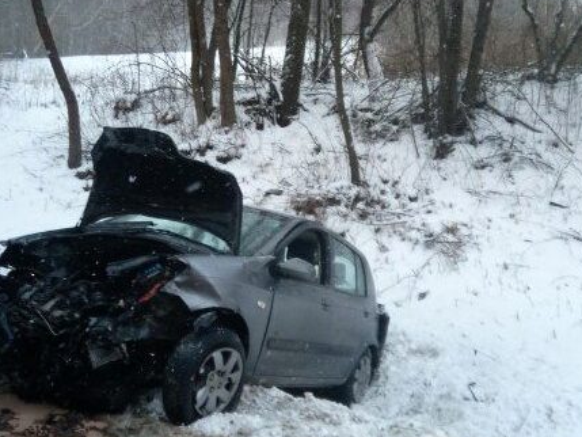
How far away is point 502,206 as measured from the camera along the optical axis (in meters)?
10.9

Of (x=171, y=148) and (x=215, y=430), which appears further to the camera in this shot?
(x=171, y=148)

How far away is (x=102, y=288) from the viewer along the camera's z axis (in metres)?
4.00

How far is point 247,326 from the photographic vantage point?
13.9 ft

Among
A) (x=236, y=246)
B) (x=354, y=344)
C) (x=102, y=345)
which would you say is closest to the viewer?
(x=102, y=345)

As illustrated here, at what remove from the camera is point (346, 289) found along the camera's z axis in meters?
5.91

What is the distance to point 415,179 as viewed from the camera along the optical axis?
11658 millimetres

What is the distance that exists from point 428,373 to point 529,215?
4.44 meters

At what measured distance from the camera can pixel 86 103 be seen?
15557mm

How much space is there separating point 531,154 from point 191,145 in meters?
6.39

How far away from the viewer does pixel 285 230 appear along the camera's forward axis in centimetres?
512

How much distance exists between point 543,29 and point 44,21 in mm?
11109

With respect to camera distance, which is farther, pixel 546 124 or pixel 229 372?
pixel 546 124

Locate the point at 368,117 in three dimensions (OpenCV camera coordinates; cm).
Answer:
(162, -213, 1358)

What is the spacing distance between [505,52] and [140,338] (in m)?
13.3

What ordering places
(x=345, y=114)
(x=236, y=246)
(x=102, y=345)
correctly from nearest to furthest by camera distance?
(x=102, y=345)
(x=236, y=246)
(x=345, y=114)

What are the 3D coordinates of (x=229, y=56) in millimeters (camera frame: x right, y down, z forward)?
(-1230, -3263, 12835)

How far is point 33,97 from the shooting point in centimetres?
1690

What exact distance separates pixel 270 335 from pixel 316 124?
363 inches

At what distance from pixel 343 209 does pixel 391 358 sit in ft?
12.6

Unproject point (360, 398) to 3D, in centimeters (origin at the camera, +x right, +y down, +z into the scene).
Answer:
(68, 179, 648)

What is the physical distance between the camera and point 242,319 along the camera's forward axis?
4.17 meters

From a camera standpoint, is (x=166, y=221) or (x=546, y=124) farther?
(x=546, y=124)
